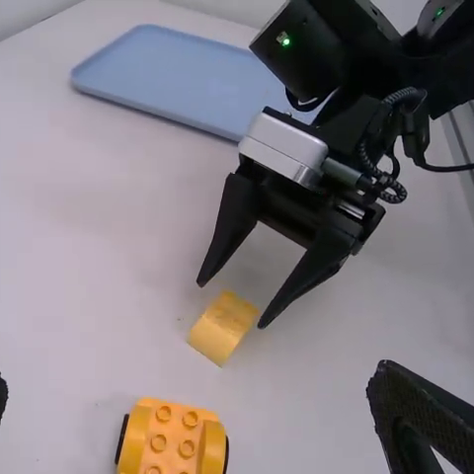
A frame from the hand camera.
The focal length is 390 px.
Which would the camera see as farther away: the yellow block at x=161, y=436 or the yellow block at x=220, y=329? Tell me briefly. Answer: Farther: the yellow block at x=220, y=329
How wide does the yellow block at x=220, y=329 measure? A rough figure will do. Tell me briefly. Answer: Best guess: 3 cm.
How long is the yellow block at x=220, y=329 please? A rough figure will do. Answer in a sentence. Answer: My estimate is 5 cm.
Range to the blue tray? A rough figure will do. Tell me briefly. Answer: About 55 cm from the camera.
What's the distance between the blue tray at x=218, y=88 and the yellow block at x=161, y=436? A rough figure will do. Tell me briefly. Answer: Around 48 cm, point to point.
